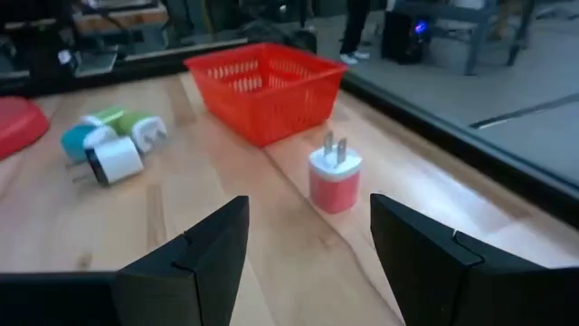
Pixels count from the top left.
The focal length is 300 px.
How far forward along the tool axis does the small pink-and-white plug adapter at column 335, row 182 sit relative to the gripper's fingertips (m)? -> 0.072
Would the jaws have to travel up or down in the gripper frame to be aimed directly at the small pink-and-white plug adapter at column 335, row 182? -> down
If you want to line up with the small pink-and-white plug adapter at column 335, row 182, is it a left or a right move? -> right
